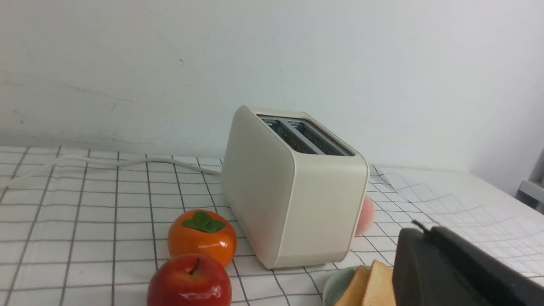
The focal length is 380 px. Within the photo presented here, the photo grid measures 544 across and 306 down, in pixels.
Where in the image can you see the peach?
[365, 214]

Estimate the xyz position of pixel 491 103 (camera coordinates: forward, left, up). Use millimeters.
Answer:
(1056, -595, 149)

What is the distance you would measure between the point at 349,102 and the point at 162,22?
44.0 centimetres

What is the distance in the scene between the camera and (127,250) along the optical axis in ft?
1.498

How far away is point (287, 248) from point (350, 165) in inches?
4.96

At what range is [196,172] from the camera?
27.33 inches

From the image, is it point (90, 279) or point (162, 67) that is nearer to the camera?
point (90, 279)

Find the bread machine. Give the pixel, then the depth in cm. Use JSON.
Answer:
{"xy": [293, 191], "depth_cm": 43.5}

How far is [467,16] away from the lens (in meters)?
0.902

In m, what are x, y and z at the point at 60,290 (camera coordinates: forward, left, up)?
(0.376, 0.209, -0.130)

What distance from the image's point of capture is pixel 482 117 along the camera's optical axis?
42.04 inches

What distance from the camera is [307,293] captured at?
1.514 ft

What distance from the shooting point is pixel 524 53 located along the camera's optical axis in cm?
101.8

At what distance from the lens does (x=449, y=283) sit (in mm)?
87

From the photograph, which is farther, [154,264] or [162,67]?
[162,67]

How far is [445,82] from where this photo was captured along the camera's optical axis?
3.173 ft

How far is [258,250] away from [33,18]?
0.516m

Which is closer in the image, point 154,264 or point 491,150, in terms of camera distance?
point 154,264

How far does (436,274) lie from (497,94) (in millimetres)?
1135
